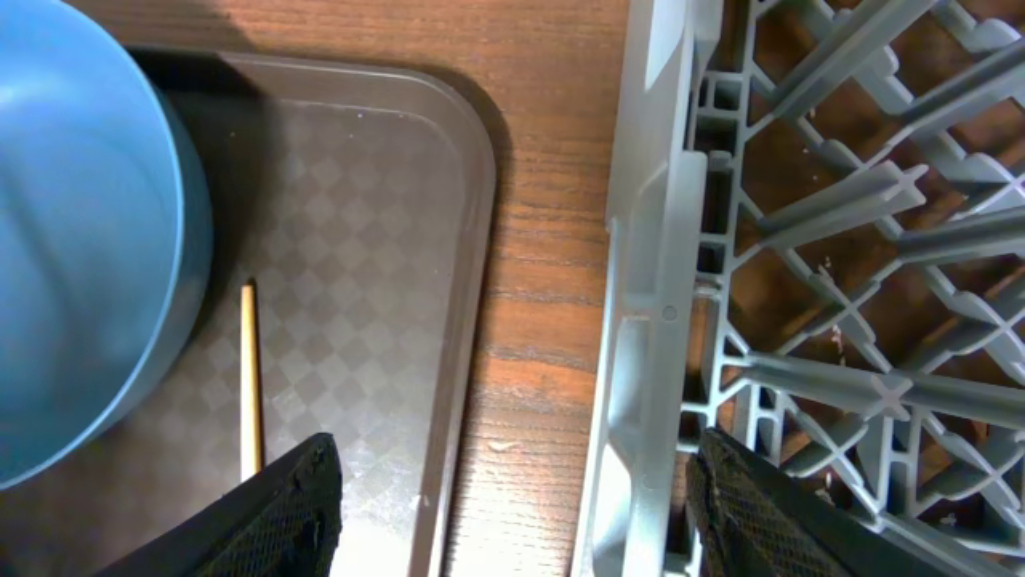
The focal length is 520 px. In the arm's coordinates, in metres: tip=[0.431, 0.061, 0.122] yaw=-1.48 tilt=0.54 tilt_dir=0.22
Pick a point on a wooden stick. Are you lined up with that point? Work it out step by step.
Wooden stick: at (250, 395)
Spot straight below the gripper: (533, 399)
Gap right in the image ≈ -0.125 m
Gap up in the image ≈ 0.000 m
Image right, in the arm's axes = (cos(yaw), sin(yaw)) = (cos(-1.48), sin(-1.48)) = (0.091, -0.996)
Image up, in the arm's axes = (-sin(yaw), cos(yaw)) = (0.996, 0.091)
Move = gap right × image right + gap up × image up = -0.125 × (0.091, -0.996) + 0.000 × (0.996, 0.091) = (-0.011, 0.124) m
New position = tip + move = (0.431, 0.061) + (-0.011, 0.124) = (0.420, 0.185) m
Length of the move = √((-0.011)² + 0.124²) = 0.124 m
Lined up (within 0.02 m)? 0.124 ≥ 0.02, so no
